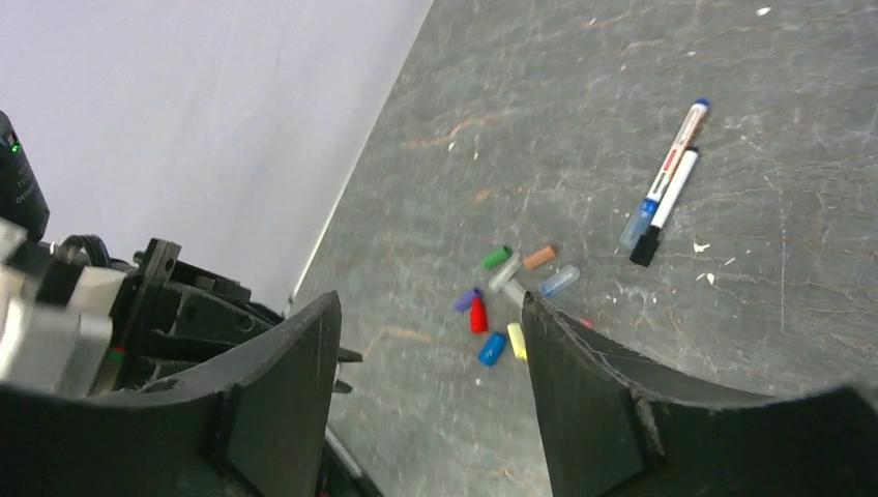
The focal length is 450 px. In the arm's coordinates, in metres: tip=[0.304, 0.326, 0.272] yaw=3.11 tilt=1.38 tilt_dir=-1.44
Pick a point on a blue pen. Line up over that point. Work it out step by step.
Blue pen: at (641, 216)
Spot straight below the gripper: (660, 385)
Error right in the image ≈ 0.013 m (measured in the arm's xy plane; from this camera angle, the point appears left of the landing spot)
Error up in the image ≈ 0.134 m
Image right, in the arm's axes = (cos(yaw), sin(yaw)) = (cos(3.11), sin(3.11)) = (-1.000, 0.032)
Image up, in the arm's axes = (-sin(yaw), cos(yaw)) = (-0.032, -1.000)
Move = error right · image right + error up · image up = 0.013 · (-1.000, 0.032) + 0.134 · (-0.032, -1.000) = (-0.017, -0.134) m
Target = tip + move = (0.304, 0.326) + (-0.017, -0.134) = (0.287, 0.192) m
Distance to move = √((-0.017)² + (-0.134)²) = 0.135 m
Already lined up (within 0.02 m)? 0.135 ≥ 0.02, so no
